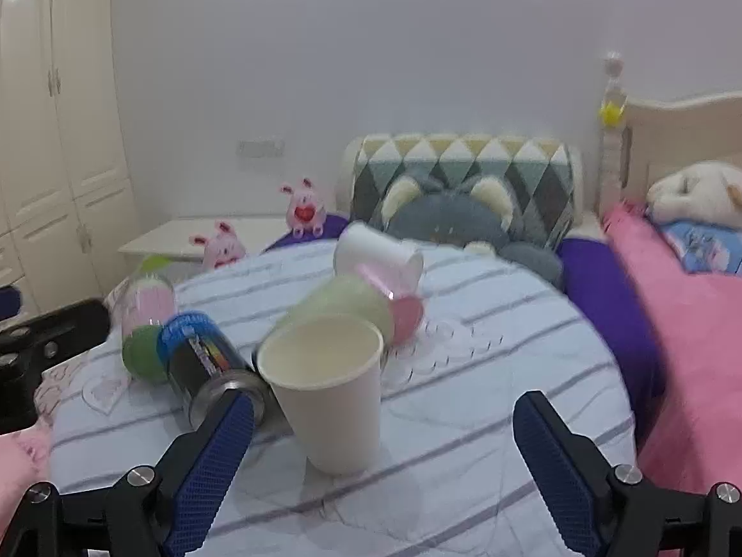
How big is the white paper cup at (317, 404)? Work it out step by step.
True span ≈ 9.6 cm
Endpoints: (315, 466), (322, 316)
Span in the image = √((322 − 315)² + (466 − 316)²) = 150 px
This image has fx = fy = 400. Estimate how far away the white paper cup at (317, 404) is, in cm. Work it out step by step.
Depth = focal length × true span / span in the image = 400 × 9.6 / 150 = 25.6 cm
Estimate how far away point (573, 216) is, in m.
0.988
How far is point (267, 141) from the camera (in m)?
1.417
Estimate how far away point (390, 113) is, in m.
1.219
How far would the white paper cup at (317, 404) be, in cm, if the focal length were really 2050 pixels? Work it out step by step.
Depth = focal length × true span / span in the image = 2050 × 9.6 / 150 = 131.2 cm
